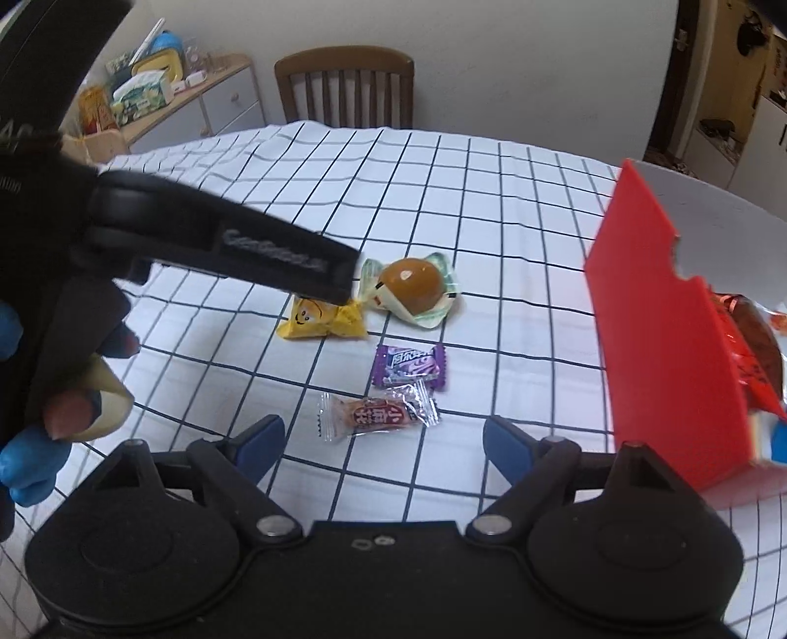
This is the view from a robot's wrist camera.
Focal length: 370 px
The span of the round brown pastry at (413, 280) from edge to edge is 3.8 centimeters.
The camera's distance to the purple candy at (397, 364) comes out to 21.6 centimeters.
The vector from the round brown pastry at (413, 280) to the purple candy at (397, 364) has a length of 5.4 centimeters.
